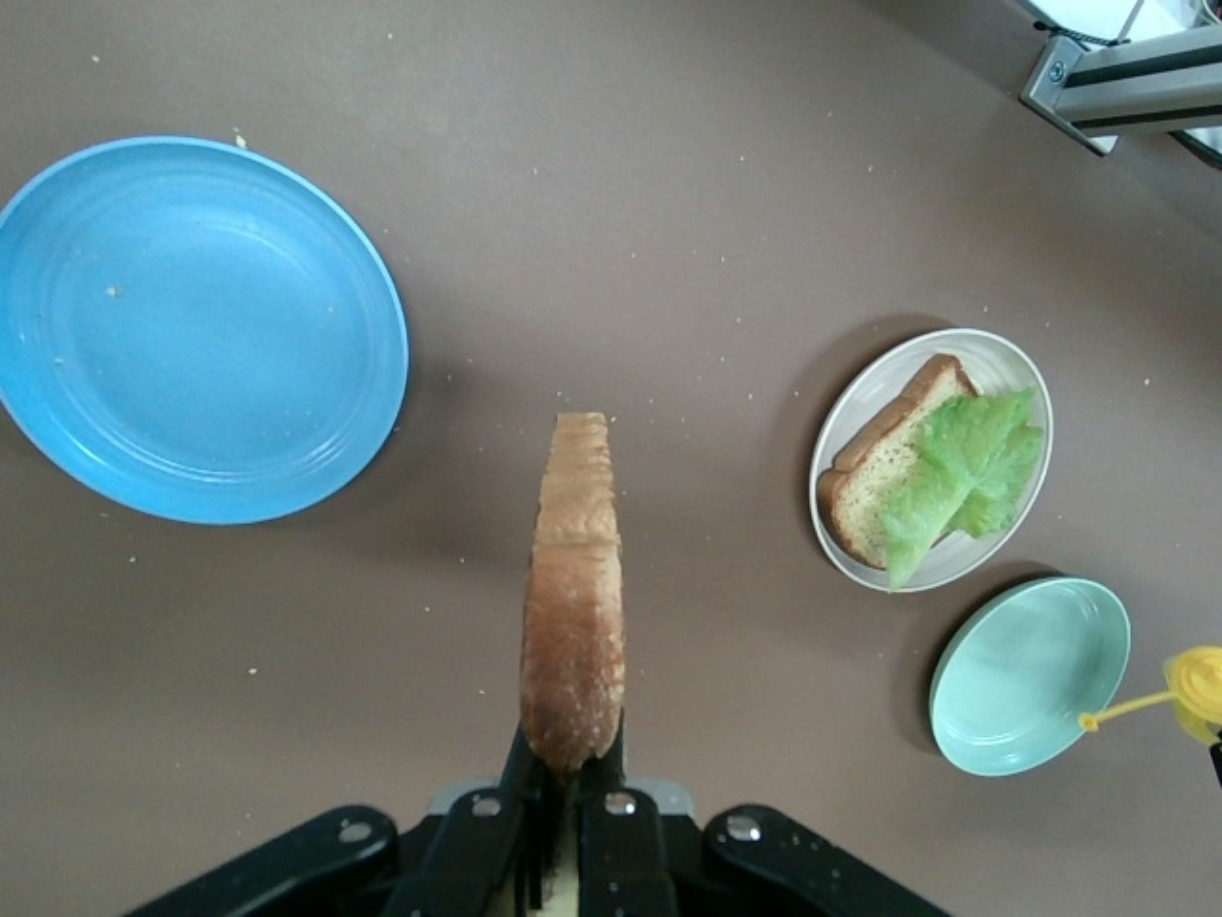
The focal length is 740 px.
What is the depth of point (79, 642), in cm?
43.1
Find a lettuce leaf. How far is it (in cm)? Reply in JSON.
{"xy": [978, 449], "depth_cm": 49.8}
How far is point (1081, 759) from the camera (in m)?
0.719
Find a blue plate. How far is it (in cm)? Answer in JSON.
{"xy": [205, 333], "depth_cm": 38.6}
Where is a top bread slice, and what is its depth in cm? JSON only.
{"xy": [875, 463], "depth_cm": 50.4}
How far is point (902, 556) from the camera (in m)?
0.480
